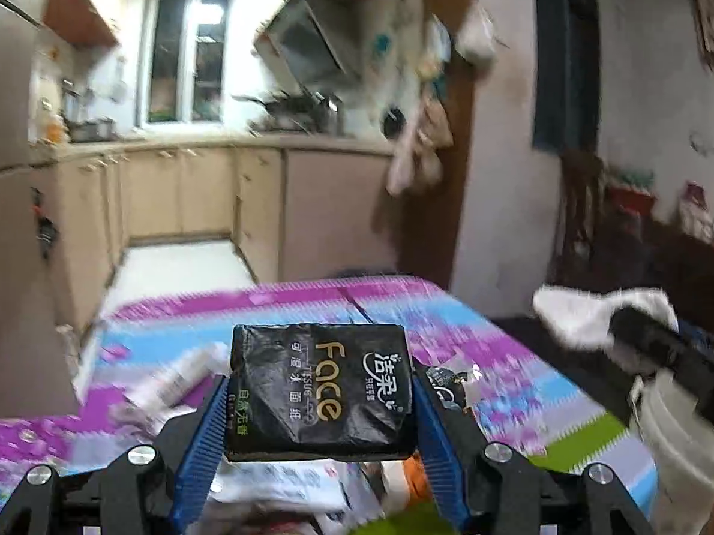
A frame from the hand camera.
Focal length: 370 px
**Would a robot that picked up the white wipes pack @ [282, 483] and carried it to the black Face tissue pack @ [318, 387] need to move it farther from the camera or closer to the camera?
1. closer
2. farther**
1

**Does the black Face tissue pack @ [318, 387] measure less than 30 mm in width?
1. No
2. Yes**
1

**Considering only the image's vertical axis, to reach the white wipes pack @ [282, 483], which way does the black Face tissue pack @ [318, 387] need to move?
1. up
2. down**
2

